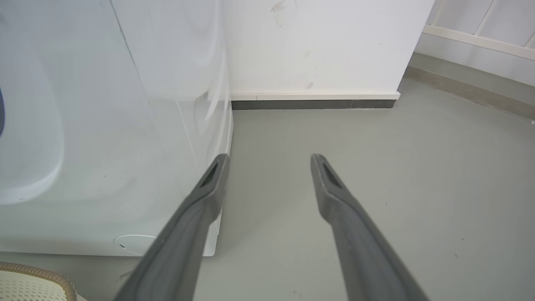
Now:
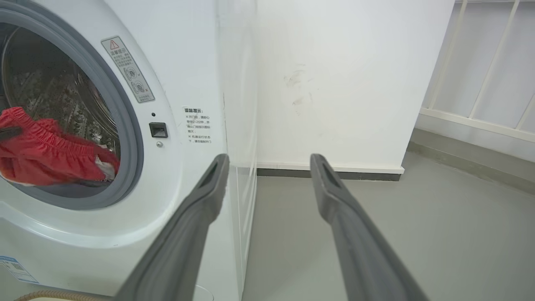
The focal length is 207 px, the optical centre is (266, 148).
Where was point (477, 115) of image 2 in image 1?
[484, 31]
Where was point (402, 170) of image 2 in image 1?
[397, 95]
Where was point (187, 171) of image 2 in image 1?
[60, 73]
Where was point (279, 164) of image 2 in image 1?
[258, 95]
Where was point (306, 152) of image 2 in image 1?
[290, 81]
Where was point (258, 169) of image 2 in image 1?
[233, 102]
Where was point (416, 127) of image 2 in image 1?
[413, 49]
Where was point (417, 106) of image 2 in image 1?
[426, 12]
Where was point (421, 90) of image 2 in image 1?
out of view
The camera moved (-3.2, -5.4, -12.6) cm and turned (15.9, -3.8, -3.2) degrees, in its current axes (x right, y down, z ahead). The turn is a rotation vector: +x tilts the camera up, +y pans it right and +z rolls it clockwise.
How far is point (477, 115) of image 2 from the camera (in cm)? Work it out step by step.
In image 1: (484, 31)
Lens distortion: too large to triangulate
Estimated depth ≈ 113.9 cm
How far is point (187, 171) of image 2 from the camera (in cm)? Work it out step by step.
In image 1: (60, 73)
Lens distortion: too large to triangulate
Estimated depth ≈ 30.0 cm
